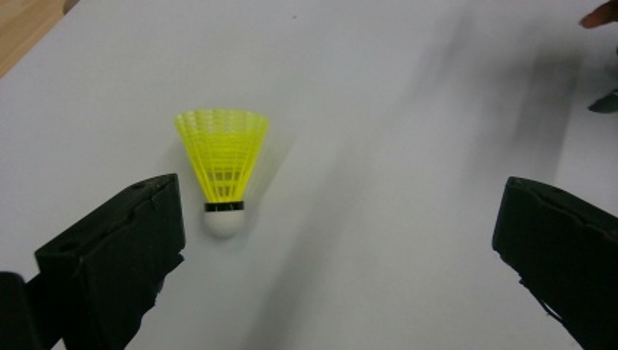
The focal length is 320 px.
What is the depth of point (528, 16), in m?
0.304
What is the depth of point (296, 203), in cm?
23.1
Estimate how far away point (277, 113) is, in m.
0.255
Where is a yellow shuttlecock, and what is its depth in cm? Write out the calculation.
Location: (222, 133)
Endpoints: (221, 110), (221, 236)
Apparent size = 236 − 110 = 126 px
Actual size ≈ 8.2 cm
Distance = focal length × actual size ÷ apparent size = 320 × 8.2 ÷ 126 = 20.8 cm
